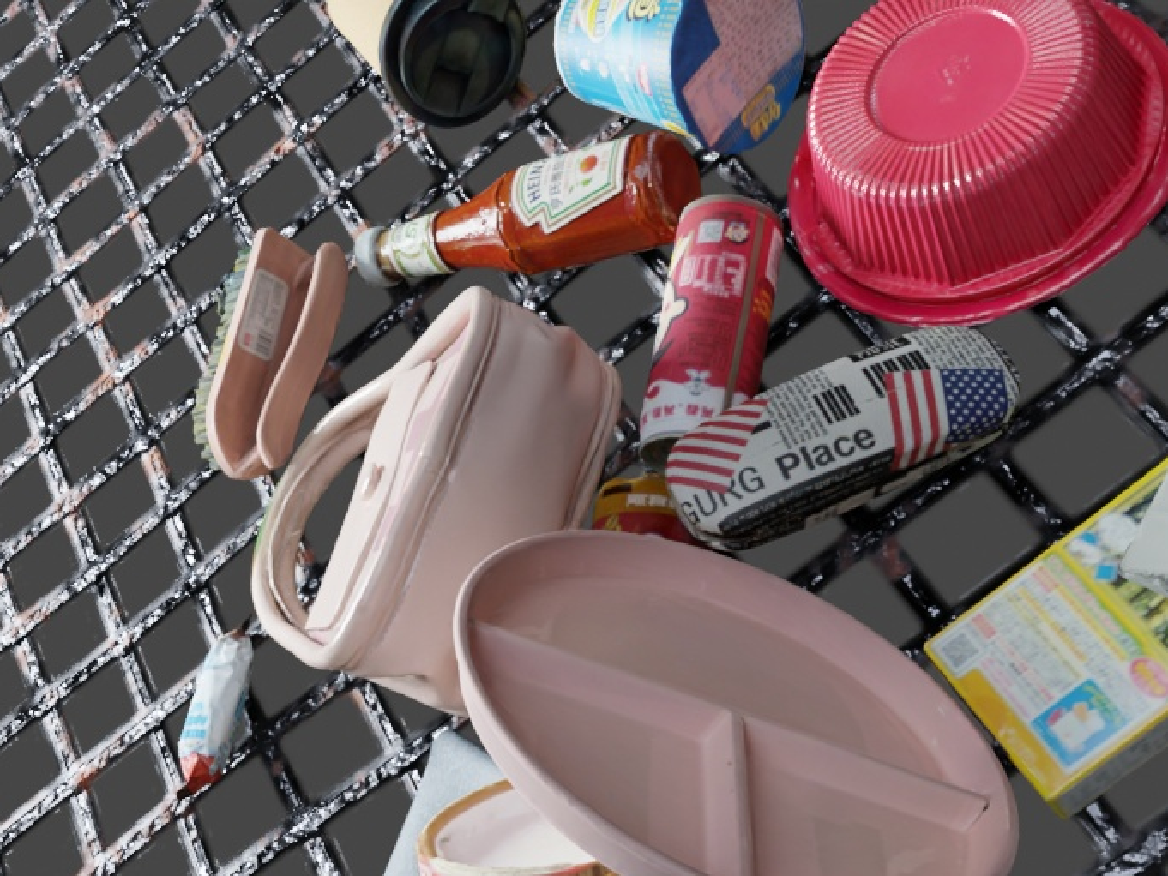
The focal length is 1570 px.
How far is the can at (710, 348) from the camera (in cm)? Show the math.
Endpoints: (708, 196), (659, 467)
True span ≈ 13.4 cm
Apparent span = √((708 - 659)² + (467 - 196)²) = 275 px
Distance = focal length · true span / apparent span = 1570 · 13.4 / 275 = 76.5 cm
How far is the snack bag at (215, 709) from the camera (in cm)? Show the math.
Endpoints: (241, 627), (195, 792)
True span ≈ 9.1 cm
Apparent span = √((241 - 195)² + (792 - 627)²) = 171 px
Distance = focal length · true span / apparent span = 1570 · 9.1 / 171 = 83.5 cm
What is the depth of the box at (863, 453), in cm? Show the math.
Endpoints: (674, 502), (1013, 366)
True span ≈ 16.3 cm
Apparent span = √((1013 - 674)² + (502 - 366)²) = 365 px
Distance = focal length · true span / apparent span = 1570 · 16.3 / 365 = 70.1 cm
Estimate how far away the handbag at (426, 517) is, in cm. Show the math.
Endpoints: (540, 316), (317, 669)
True span ≈ 21.1 cm
Apparent span = √((540 - 317)² + (669 - 316)²) = 418 px
Distance = focal length · true span / apparent span = 1570 · 21.1 / 418 = 79.3 cm
